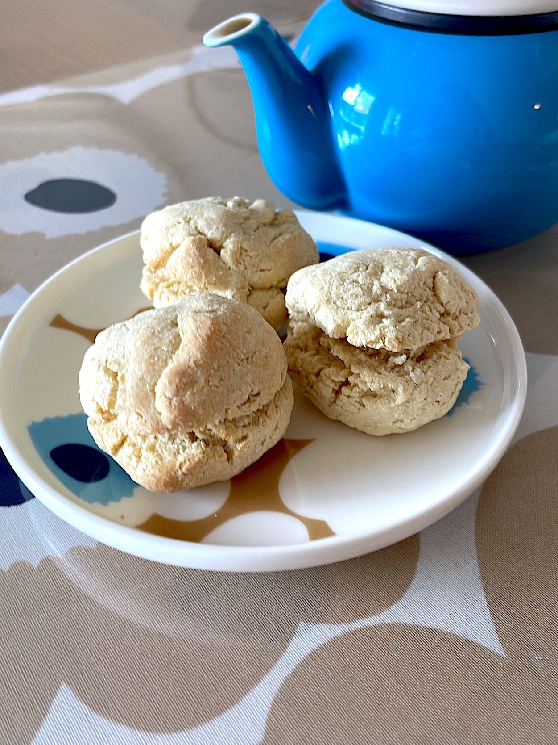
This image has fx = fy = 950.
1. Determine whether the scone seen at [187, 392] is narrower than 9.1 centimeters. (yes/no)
Yes.
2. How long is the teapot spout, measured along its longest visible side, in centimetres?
Approximately 9.2 centimeters.
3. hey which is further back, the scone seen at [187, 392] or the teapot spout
The teapot spout.
